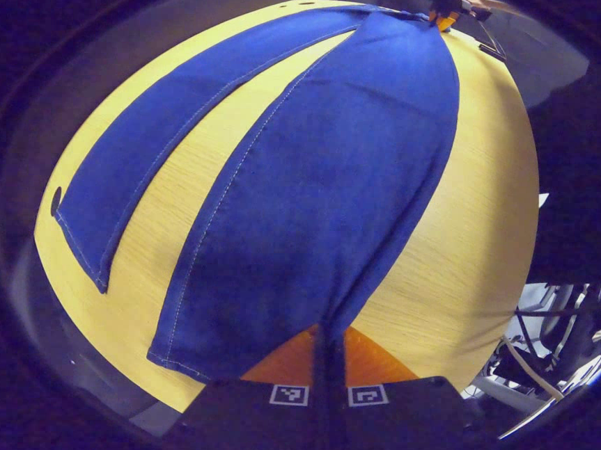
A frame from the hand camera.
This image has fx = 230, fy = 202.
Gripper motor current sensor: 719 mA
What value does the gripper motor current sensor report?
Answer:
The gripper motor current sensor reports 719 mA.
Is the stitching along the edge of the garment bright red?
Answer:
No, the stitching along the edge of the garment is pale, not bright red.
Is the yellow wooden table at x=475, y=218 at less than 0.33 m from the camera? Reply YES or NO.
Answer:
YES
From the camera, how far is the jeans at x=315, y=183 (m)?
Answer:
Approx. 0.154 m
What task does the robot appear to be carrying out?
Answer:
Handling or folding a garment
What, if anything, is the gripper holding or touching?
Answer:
The gripper appears to be pinching the edge of a piece of blue fabric between its orange fingers.
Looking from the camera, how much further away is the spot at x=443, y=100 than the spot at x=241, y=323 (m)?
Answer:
Approx. 0.028 m
